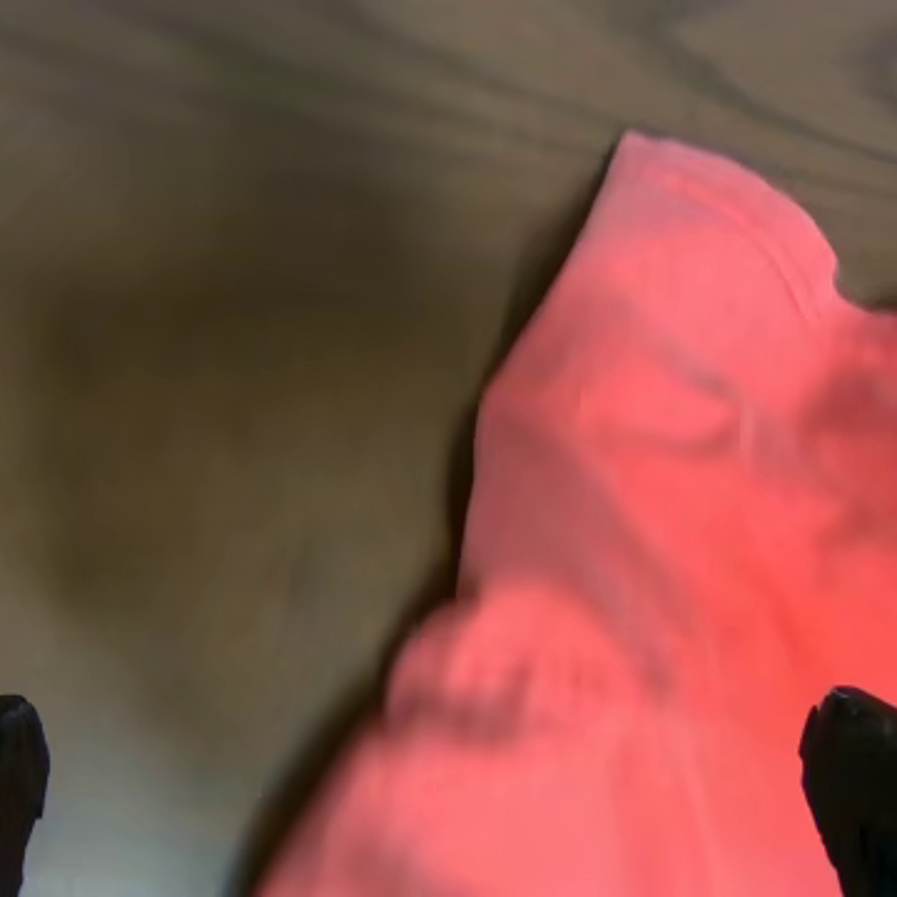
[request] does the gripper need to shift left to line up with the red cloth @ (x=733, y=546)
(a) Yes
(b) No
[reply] (b)
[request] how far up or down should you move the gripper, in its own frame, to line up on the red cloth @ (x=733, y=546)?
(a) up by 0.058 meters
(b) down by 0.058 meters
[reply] (b)
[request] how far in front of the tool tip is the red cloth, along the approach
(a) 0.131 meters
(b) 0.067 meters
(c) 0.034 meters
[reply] (a)
